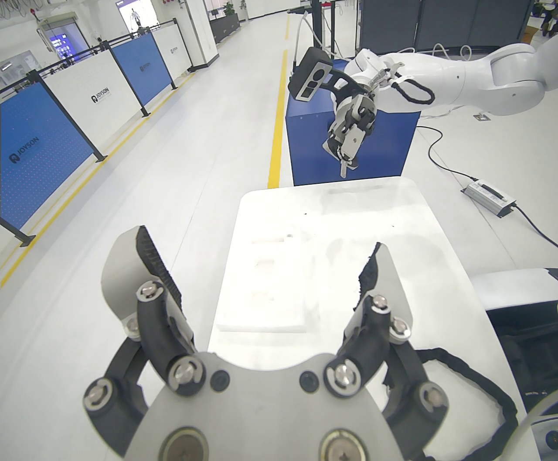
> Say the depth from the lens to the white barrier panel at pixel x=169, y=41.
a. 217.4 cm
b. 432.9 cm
b. 432.9 cm
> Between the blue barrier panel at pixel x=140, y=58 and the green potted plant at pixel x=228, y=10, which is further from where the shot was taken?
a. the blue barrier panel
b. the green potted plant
b. the green potted plant
